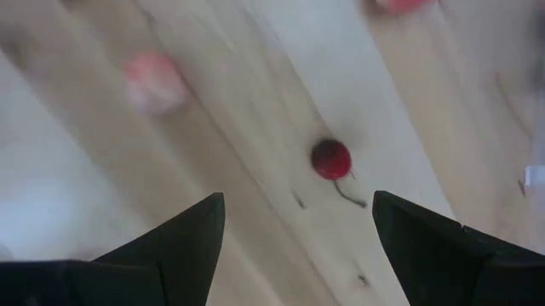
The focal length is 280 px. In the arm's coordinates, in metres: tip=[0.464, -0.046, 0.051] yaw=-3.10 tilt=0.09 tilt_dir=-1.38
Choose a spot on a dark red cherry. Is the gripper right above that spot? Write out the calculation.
Dark red cherry: at (331, 159)
Going straight down, the gripper lands at: (292, 158)
Gap right in the image: about 0.020 m
Gap up in the image: about 0.004 m
Image right, in the arm's axes = (cos(yaw), sin(yaw)) = (cos(-3.10), sin(-3.10)) = (-0.999, -0.042)
Image up, in the arm's axes = (-sin(yaw), cos(yaw)) = (0.042, -0.999)
Move = gap right * image right + gap up * image up = 0.020 * (-0.999, -0.042) + 0.004 * (0.042, -0.999) = (-0.020, -0.005) m
Target = tip + move = (0.464, -0.046) + (-0.020, -0.005) = (0.444, -0.051) m
Distance to move = sqrt((-0.020)^2 + (-0.005)^2) = 0.021 m
Lined up (within 0.02 m)? 0.021 >= 0.02, so no
